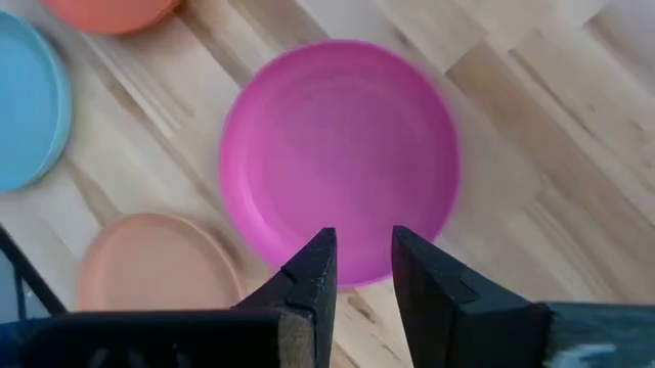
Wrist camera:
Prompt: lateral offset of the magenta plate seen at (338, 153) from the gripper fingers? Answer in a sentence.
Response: I need to move sideways to line up with the magenta plate, and the move is 6 mm left.

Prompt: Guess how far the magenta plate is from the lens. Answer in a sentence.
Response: From the viewpoint of this photo, the magenta plate is 285 mm away.

